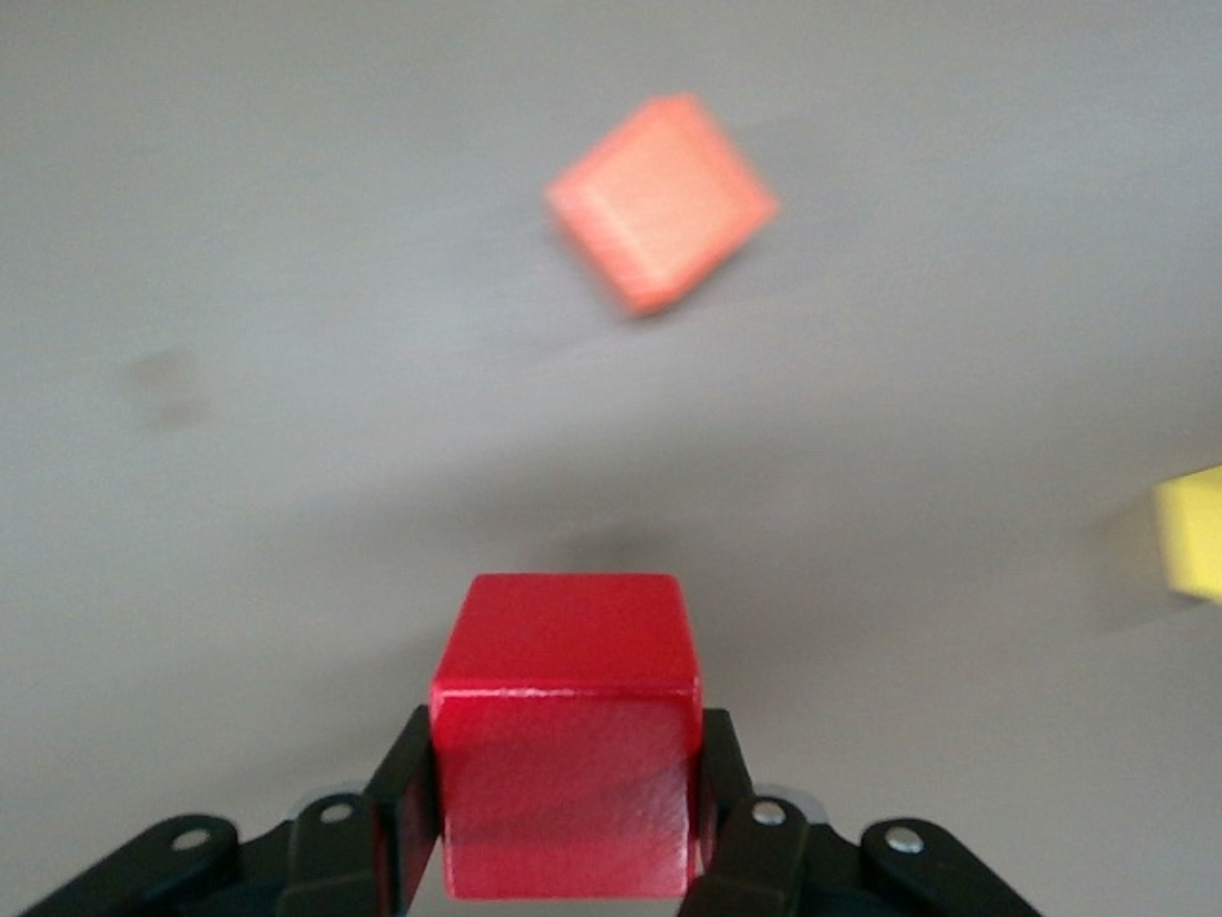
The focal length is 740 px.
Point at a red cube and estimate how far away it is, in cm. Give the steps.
Position in the image: (566, 682)
Endpoints: (432, 735), (699, 735)
Span in pixels = 699 - 432 = 267 px
True span ≈ 5.0 cm
Distance = focal length * true span / span in pixels = 740 * 5.0 / 267 = 13.9 cm
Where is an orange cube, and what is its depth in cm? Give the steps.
Position in the image: (659, 201)
Endpoints: (609, 136), (714, 267)
Span in pixels = sqrt((714 - 609)^2 + (267 - 136)^2) = 168 px
True span ≈ 5.3 cm
Distance = focal length * true span / span in pixels = 740 * 5.3 / 168 = 23.3 cm
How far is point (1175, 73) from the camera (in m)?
0.29
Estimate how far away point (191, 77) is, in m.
0.26
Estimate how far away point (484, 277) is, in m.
0.28
